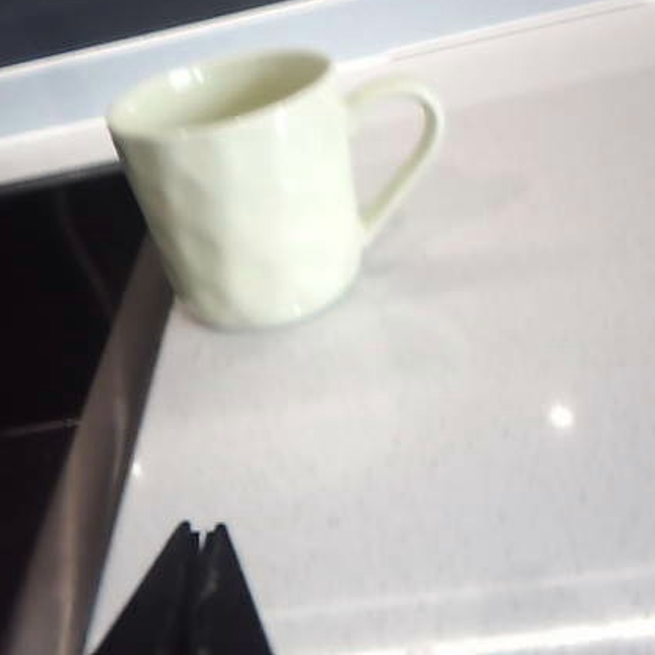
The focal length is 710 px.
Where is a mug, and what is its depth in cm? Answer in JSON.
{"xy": [234, 149], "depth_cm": 24.4}
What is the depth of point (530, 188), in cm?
34.0
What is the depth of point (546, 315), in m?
0.260
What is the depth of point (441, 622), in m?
0.174
